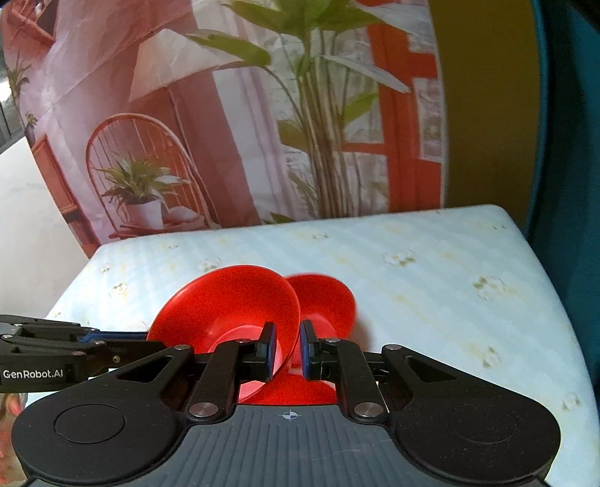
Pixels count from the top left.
> What's the distance from my viewpoint to point x=65, y=272? Give it in inches. No need to be exact. Tell me briefly.
Its depth is about 39 inches.
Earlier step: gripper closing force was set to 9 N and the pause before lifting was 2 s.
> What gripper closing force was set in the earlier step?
The gripper closing force was set to 9 N.
> distance from point x=203, y=247 to point x=216, y=52? Give it in inches. No need to be exact. Tell me briefly.
That's roughly 15 inches.
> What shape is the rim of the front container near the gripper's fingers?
Round
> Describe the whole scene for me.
A dark gripper reaches over a pale, patterned surface where red bowl-like containers sit between and behind its fingers. Behind the surface hangs a picture of a room with plants, a lamp and a chair. To the right of the picture are an olive-brown panel and a teal area.
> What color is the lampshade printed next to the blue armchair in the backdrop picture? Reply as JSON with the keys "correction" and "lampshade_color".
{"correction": "The chair printed in the backdrop is reddish, not blue.", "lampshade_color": "pale pinkish white"}
> Find the depth of the printed backdrop at x=225, y=131. Give it in inches. No need to be exact. Tell me briefly.
The camera is 20 inches from the printed backdrop at x=225, y=131.
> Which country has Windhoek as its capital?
Namibia
> Range to point x=405, y=205? Give it in inches. No need to be exact. Tell me briefly.
About 19 inches from the camera.
